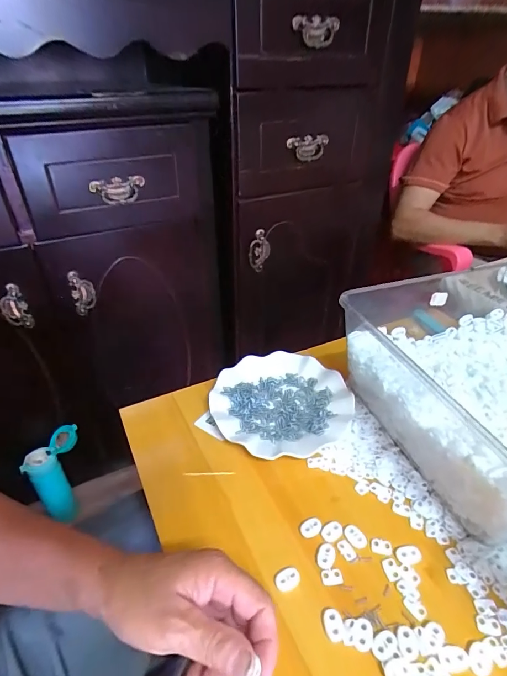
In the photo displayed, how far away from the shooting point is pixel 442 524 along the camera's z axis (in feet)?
1.286

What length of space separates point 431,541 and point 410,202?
2.955ft

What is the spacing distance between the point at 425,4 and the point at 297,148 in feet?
3.102

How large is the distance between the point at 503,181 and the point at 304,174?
0.640 m

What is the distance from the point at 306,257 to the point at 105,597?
29.74 inches

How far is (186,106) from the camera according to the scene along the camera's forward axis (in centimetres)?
62.3

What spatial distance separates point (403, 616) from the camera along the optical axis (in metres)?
0.330

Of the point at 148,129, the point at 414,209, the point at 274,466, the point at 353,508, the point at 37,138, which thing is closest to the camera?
the point at 353,508

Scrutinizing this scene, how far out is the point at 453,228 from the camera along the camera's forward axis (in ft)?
3.300

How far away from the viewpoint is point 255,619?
0.883 feet

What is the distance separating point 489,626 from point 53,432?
0.811 meters

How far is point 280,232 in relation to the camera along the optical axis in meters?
0.818

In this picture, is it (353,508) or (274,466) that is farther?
(274,466)

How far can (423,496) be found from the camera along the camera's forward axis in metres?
0.414

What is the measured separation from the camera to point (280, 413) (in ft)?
1.678

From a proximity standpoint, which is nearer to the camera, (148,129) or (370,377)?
(370,377)

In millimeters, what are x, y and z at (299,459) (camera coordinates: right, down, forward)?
(53, 142, 456)

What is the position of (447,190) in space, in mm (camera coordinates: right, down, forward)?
(534, -405, 1073)

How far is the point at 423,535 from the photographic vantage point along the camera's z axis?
1.271ft

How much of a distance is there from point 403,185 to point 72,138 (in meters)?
0.861

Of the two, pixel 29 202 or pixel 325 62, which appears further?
pixel 325 62

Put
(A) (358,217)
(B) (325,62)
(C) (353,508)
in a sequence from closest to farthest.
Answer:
(C) (353,508) < (B) (325,62) < (A) (358,217)

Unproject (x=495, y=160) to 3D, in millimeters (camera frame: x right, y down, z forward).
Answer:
(631, -463, 1016)
